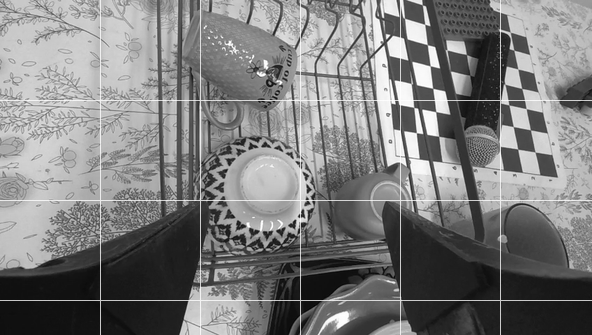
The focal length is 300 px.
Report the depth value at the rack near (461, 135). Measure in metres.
0.276 m.
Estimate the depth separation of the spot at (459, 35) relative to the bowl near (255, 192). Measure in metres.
0.232 m.
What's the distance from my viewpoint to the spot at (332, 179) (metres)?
0.347 m.
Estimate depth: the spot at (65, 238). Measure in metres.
0.256 m.
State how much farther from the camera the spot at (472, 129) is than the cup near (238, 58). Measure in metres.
0.141 m.
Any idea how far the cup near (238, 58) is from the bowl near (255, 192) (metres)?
0.111 m.
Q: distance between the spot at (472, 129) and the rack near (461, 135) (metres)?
0.135 m.
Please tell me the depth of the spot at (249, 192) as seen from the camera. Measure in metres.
0.233 m.
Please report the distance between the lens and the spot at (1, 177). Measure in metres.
0.253 m.
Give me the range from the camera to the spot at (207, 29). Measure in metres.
0.234 m.
